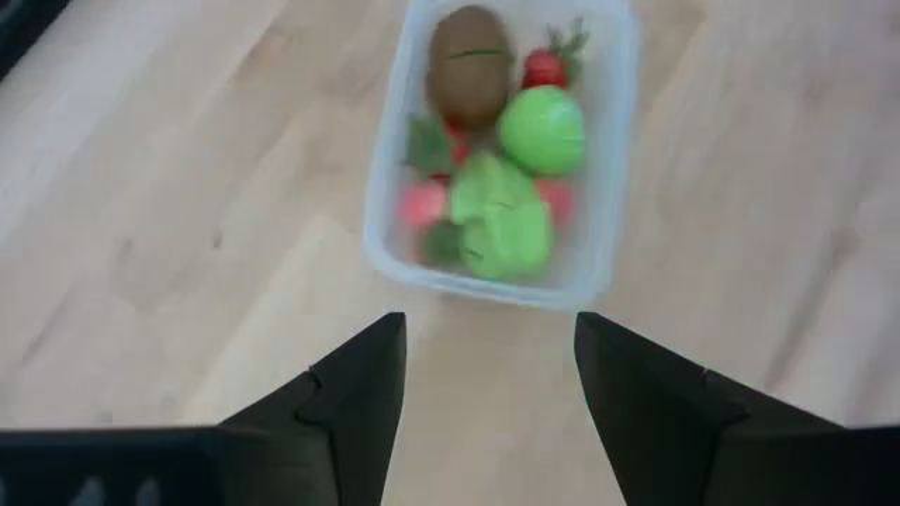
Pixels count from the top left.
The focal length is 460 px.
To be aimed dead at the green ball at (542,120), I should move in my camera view up.
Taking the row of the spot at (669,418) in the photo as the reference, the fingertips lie above it.
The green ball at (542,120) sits 231 mm from the camera.
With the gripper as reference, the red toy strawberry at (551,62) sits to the right.
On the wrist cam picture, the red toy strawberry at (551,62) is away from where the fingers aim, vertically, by 71 mm up.
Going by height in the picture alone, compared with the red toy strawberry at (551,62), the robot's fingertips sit lower.
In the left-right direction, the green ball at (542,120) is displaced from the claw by 34 mm to the right.
